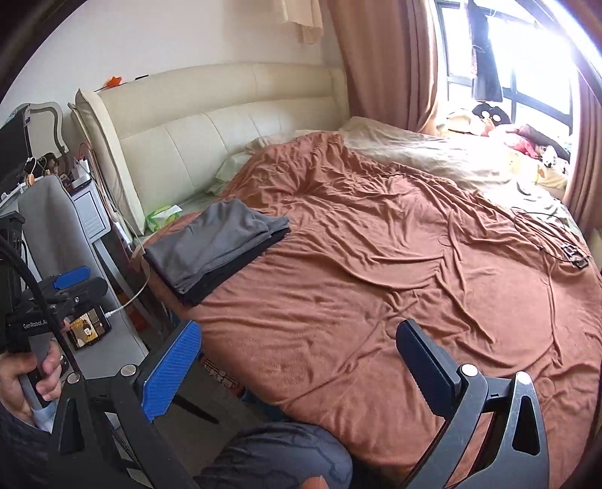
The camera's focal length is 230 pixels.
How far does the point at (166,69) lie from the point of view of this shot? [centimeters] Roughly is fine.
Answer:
Seen from the camera, the point at (166,69) lies at a depth of 74 cm.
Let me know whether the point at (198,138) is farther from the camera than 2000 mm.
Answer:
No.
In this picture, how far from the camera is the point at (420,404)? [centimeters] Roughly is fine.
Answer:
Along the camera's viewing axis, the point at (420,404) is 29 cm out.
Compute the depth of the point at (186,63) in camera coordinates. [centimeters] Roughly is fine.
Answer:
From where the picture was taken, the point at (186,63) is about 79 cm away.
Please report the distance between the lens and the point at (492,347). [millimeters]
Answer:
The estimated depth of the point at (492,347) from the camera is 341 mm.
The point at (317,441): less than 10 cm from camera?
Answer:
No.
